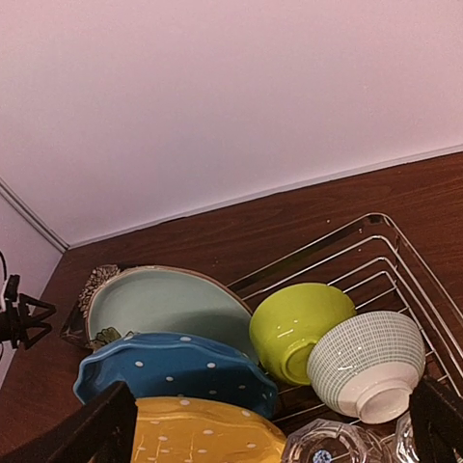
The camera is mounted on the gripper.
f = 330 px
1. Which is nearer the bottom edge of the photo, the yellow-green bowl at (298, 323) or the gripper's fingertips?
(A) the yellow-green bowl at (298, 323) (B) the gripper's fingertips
B
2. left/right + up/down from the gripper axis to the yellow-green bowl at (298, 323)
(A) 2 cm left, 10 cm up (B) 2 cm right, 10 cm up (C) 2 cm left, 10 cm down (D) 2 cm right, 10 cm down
D
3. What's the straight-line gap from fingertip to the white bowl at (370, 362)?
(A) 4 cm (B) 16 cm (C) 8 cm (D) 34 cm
B
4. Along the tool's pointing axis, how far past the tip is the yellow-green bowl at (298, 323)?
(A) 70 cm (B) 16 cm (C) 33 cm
B
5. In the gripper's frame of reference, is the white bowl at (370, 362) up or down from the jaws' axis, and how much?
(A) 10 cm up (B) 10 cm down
B
